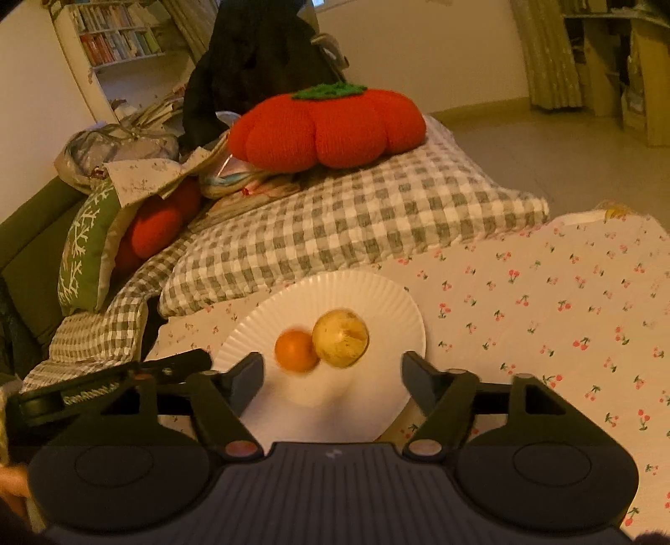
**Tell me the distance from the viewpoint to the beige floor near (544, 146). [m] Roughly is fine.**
Approx. 1.20 meters.

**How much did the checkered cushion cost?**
Can't tell from the photo.

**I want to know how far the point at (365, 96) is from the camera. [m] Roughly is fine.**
Approx. 0.46 meters.

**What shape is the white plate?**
Round, with a ridged rim

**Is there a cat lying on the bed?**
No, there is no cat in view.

